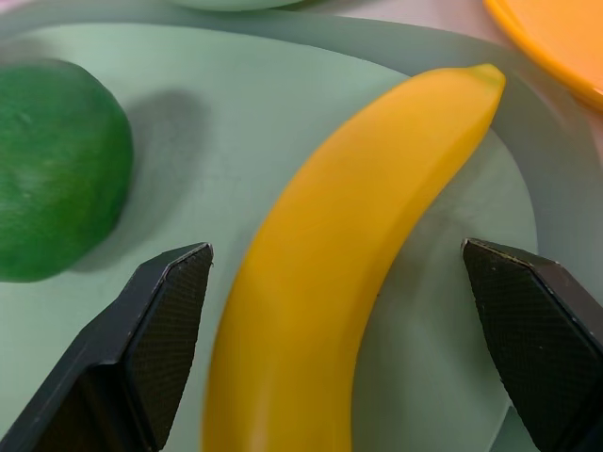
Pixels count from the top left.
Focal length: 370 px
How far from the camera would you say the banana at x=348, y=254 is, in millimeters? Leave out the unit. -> 88
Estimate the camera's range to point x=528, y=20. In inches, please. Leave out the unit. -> 4
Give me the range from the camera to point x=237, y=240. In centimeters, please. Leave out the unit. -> 12
